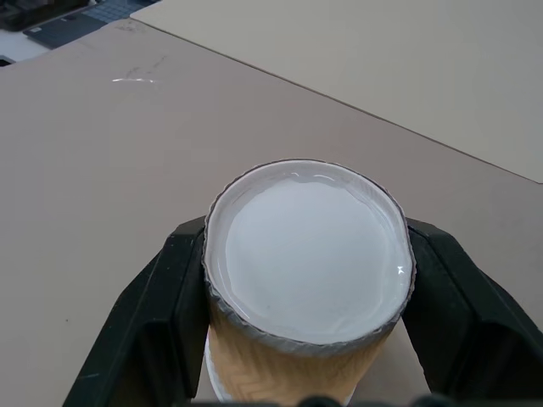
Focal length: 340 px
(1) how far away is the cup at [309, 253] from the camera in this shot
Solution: ~7.8 centimetres
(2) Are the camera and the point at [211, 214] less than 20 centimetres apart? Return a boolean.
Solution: True
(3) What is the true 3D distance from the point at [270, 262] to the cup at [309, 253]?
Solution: ~0.9 centimetres
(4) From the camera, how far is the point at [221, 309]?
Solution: ~7.0 centimetres
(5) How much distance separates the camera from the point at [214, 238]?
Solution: ~7.8 centimetres
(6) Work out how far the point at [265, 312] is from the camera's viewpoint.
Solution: ~6.8 centimetres
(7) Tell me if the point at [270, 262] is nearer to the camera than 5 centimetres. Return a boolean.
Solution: False
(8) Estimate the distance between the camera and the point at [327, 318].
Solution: ~6.8 centimetres
